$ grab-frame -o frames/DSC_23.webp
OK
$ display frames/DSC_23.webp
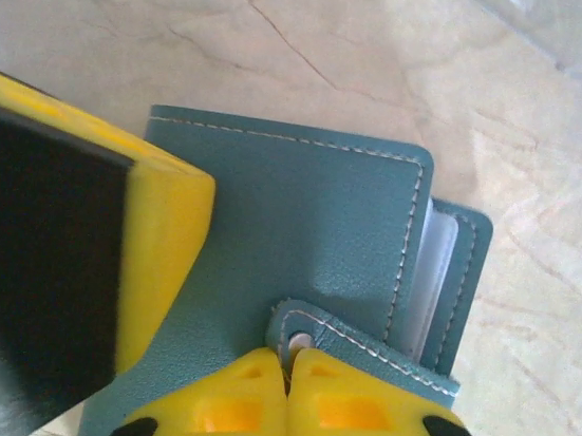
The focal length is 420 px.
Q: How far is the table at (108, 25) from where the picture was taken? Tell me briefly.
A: About 4.0 inches.
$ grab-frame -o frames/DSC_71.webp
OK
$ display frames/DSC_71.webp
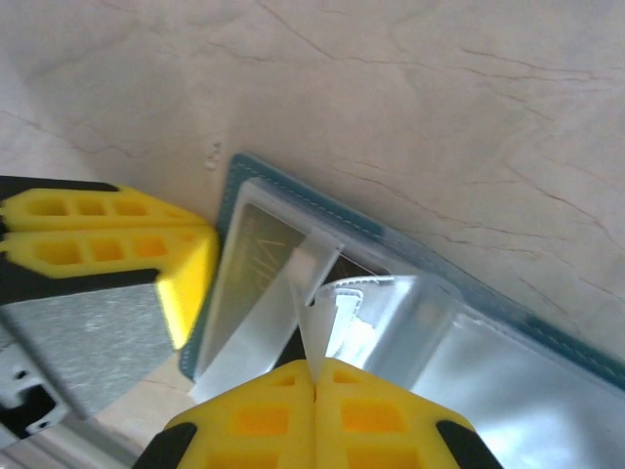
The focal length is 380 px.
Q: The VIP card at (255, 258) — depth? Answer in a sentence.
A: It's about 5.2 inches away.
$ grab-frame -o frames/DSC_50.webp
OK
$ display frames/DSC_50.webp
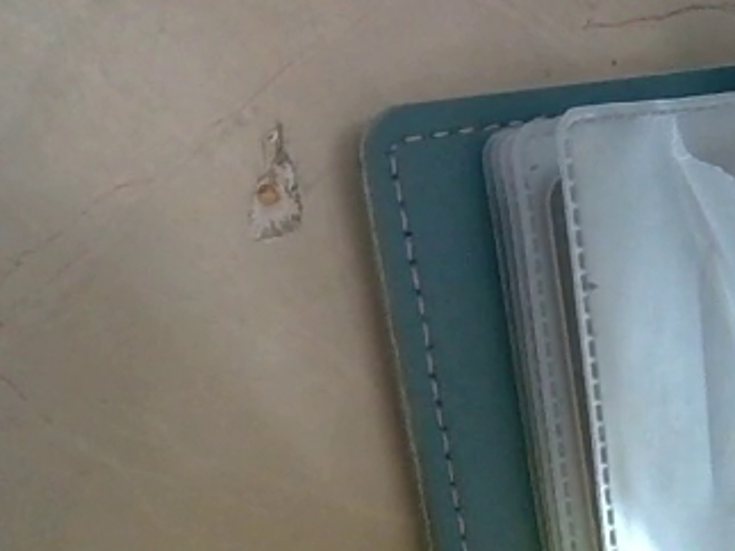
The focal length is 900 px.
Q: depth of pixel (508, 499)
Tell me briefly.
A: 3.7 inches.
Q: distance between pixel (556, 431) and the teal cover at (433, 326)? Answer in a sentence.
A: It comes to 0.7 inches.
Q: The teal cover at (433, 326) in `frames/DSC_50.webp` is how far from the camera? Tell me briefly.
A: Depth: 3.6 inches.
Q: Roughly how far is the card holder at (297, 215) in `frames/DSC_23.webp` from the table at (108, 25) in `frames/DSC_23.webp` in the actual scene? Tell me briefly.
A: Just about 2.7 inches.
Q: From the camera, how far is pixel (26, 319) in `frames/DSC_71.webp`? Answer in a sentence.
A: It's 3.5 inches away.
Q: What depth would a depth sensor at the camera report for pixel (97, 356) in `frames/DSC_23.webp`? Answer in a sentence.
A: The camera is 2.3 inches from pixel (97, 356) in `frames/DSC_23.webp`.
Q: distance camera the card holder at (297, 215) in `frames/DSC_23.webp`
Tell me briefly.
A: 3.7 inches or so.
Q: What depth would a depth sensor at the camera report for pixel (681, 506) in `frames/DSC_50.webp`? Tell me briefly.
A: Approximately 3.6 inches.
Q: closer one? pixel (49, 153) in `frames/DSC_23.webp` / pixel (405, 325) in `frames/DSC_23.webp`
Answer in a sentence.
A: The closer one is pixel (49, 153) in `frames/DSC_23.webp`.
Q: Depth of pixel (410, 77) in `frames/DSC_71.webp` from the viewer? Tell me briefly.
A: Roughly 4.2 inches from the viewpoint.
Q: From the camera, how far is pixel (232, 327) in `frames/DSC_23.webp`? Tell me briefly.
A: Approximately 3.7 inches.
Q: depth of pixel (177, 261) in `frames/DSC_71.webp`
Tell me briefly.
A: About 4.6 inches from the camera.
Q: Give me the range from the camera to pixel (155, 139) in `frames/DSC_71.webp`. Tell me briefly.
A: Maybe 5.7 inches.
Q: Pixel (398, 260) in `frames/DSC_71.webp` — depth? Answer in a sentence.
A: The camera is 4.6 inches from pixel (398, 260) in `frames/DSC_71.webp`.
